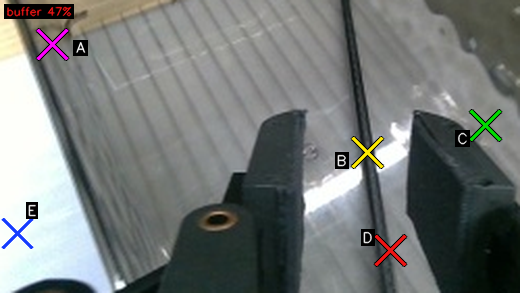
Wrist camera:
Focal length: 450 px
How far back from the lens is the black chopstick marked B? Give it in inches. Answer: 7.8
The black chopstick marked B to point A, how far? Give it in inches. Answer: 5.9
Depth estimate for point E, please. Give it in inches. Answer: 7.9
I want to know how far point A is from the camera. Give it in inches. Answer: 8.4
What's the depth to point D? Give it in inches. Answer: 7.1
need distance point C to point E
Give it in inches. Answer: 8.1
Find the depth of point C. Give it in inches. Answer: 7.6
